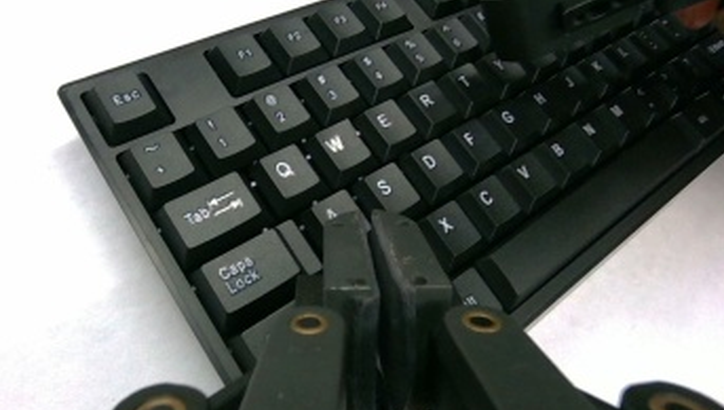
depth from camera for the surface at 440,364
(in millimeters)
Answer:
72
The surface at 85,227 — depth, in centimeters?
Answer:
12.5
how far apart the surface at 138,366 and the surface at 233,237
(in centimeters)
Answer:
4.1
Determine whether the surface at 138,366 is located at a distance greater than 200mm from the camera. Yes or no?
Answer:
no
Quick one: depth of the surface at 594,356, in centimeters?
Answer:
15.4
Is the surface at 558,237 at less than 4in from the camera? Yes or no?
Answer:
no
